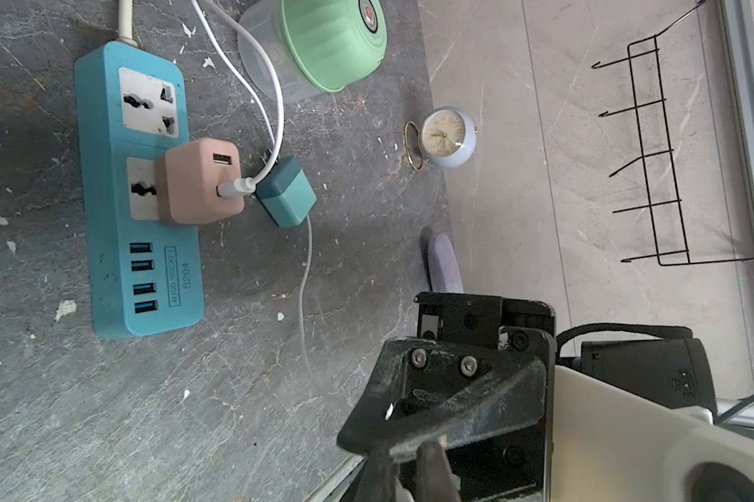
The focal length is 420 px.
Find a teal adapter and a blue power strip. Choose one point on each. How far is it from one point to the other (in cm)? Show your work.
Teal adapter: at (285, 192), depth ≈ 34.9 cm
Blue power strip: at (132, 115), depth ≈ 24.0 cm
Difference in the image plane ≈ 6.5 cm
Depth difference = 34.9 − 24.0 = 10.9 cm
Straight-line distance = √(difference in the image plane² + depth difference²) = √(6.5² + 10.9²) = 12.7 cm
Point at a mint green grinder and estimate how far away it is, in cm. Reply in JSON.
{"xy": [318, 27], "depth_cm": 31.9}
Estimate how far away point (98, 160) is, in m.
0.23
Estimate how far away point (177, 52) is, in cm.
30.6
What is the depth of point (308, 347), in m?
0.39
